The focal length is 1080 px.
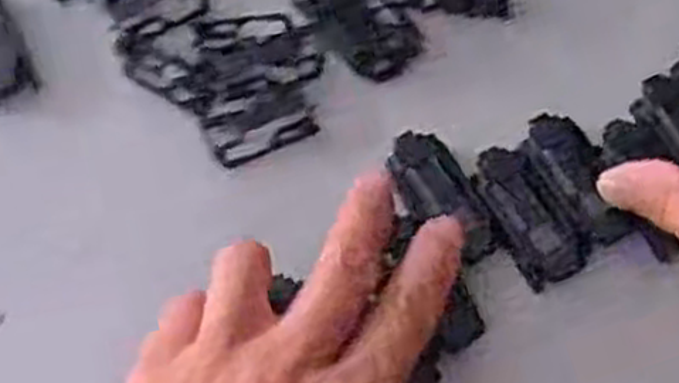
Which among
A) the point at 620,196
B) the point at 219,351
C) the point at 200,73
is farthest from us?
the point at 200,73

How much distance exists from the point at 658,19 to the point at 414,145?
0.393 feet

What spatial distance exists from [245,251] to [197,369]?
3.9cm

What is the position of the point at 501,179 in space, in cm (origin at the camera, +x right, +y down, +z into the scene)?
(5.6, -0.4, 37.2)

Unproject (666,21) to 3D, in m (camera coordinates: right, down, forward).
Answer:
(0.129, -0.067, 0.420)

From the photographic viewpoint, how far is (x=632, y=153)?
373 millimetres

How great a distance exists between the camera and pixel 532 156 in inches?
14.74

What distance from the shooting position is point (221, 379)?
0.296 m

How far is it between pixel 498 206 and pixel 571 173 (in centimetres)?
2.9

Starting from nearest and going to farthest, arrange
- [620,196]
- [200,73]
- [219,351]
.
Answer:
1. [219,351]
2. [620,196]
3. [200,73]

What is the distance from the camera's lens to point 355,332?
0.315m

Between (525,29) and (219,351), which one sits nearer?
(219,351)

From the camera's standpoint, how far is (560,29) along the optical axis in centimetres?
40.9

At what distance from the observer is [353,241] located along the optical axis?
0.331 meters

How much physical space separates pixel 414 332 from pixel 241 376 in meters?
0.057

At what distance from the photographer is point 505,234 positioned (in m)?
0.367

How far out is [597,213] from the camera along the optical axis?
36.7 cm

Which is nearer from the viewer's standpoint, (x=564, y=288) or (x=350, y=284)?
(x=350, y=284)

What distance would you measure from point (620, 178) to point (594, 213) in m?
0.015

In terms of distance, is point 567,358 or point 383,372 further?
point 567,358

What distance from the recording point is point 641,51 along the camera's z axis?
41.2 centimetres

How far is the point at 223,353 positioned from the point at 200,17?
15.1 centimetres

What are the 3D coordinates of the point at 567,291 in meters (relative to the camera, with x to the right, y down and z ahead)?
(0.077, 0.034, 0.366)
